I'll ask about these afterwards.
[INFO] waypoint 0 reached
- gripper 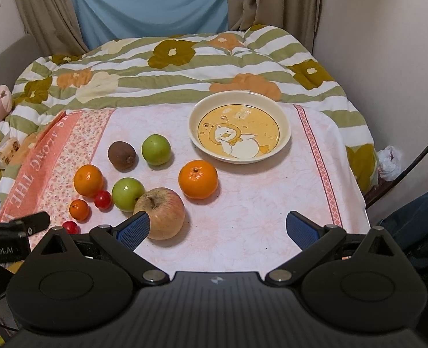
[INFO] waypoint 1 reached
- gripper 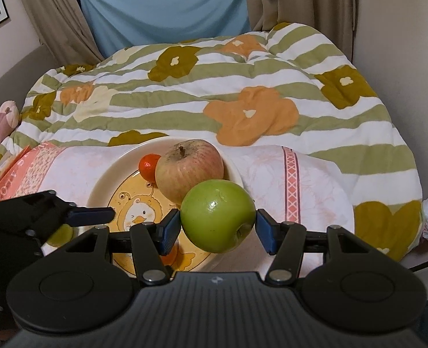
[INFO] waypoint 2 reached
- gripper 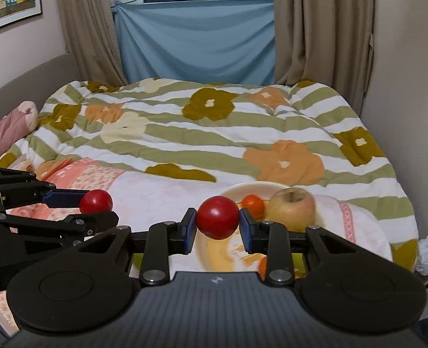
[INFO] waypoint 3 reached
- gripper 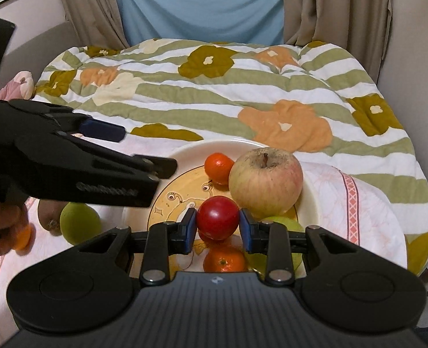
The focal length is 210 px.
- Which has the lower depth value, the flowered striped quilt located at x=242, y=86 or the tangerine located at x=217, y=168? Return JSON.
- {"result": "tangerine"}
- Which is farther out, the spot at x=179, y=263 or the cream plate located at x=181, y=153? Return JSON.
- {"result": "cream plate located at x=181, y=153"}
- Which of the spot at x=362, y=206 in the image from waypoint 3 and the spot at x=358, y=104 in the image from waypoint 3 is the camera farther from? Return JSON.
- {"result": "spot at x=358, y=104 in the image from waypoint 3"}
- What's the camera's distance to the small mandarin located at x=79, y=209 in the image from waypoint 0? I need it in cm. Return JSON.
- {"result_cm": 31}
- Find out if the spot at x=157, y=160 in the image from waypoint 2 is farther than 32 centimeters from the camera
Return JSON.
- {"result": true}
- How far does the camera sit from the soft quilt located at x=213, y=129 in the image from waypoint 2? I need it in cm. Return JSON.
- {"result_cm": 84}
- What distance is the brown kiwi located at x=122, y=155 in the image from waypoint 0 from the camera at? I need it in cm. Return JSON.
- {"result_cm": 36}
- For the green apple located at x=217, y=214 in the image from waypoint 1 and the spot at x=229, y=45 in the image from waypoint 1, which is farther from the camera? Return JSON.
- {"result": "spot at x=229, y=45 in the image from waypoint 1"}
